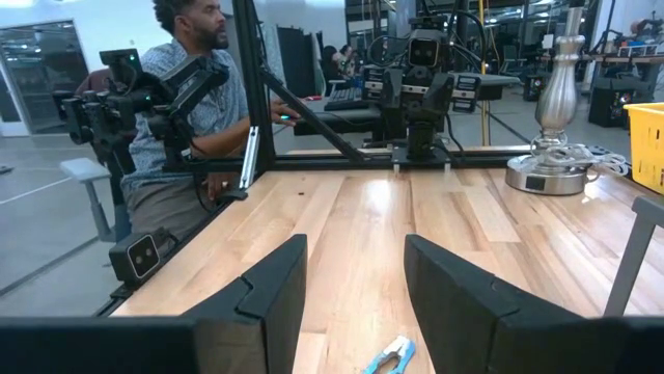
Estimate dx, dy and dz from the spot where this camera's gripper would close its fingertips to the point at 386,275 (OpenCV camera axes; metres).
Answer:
(0.058, 0.083, 0.289)

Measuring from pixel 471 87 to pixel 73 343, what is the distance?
0.573 metres

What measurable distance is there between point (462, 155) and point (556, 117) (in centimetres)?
20.7

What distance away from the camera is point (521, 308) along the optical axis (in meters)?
0.062

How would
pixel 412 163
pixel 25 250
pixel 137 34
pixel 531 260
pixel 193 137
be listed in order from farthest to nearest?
pixel 137 34 > pixel 25 250 > pixel 193 137 > pixel 412 163 > pixel 531 260

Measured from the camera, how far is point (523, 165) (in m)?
0.605

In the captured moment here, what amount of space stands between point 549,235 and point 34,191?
422.3cm

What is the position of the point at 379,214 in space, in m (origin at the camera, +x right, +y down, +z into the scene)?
(0.082, 0.041, 0.552)

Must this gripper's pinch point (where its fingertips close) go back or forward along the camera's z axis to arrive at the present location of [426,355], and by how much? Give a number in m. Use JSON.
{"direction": "forward", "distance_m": 0.178}

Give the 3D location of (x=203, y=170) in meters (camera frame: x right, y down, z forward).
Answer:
(-0.317, -0.048, 0.851)

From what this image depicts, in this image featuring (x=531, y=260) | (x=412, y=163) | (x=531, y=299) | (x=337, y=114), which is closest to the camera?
(x=531, y=299)

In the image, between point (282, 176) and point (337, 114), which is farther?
point (337, 114)

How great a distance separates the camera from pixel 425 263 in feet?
0.291

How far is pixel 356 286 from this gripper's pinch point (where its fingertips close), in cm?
29.0

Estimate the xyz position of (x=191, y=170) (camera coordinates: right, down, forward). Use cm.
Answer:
(-35.0, -4.8, 85.5)

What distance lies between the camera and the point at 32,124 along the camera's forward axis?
4276mm

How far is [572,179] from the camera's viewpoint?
0.556m

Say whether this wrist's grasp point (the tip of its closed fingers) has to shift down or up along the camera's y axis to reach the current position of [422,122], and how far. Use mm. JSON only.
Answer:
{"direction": "up", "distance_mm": 161}

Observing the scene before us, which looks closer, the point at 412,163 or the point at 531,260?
the point at 531,260

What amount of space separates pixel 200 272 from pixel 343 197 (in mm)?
290

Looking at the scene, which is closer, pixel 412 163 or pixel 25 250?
pixel 412 163

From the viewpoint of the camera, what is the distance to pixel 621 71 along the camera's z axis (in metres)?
3.931

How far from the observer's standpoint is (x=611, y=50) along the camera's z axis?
3924mm

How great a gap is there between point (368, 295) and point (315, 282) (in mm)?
66

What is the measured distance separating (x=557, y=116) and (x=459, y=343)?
0.622m

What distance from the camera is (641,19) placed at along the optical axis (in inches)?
147.30

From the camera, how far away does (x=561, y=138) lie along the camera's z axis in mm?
578
